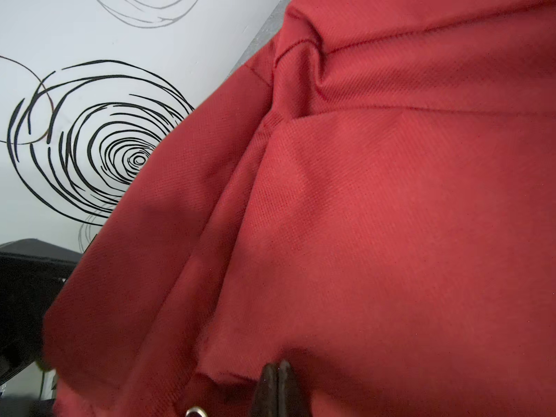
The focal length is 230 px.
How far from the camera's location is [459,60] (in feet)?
0.260

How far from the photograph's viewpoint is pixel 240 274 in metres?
0.111

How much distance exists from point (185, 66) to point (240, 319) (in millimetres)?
389

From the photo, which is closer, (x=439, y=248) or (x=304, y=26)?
(x=439, y=248)

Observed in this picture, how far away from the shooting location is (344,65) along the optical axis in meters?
0.108

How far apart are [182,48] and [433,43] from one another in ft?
1.251

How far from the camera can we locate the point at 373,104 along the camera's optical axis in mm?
102

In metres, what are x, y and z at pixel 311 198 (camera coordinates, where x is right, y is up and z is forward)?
(0.014, 0.004, 0.100)

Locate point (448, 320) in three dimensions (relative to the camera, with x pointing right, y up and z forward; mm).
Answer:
(53, -33, 72)

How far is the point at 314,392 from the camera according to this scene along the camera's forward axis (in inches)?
3.33

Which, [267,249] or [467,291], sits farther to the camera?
[267,249]

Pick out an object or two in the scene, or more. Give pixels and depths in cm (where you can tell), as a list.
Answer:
- red fabric [384, 216]: 8.6 cm
- small metal zipper ring [194, 411]

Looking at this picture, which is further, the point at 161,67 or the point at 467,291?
the point at 161,67

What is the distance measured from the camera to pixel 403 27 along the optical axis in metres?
0.089

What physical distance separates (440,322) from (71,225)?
587mm

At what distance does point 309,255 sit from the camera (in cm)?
9.7

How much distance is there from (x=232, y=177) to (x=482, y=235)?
0.346 feet

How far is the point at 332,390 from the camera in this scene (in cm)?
8.3
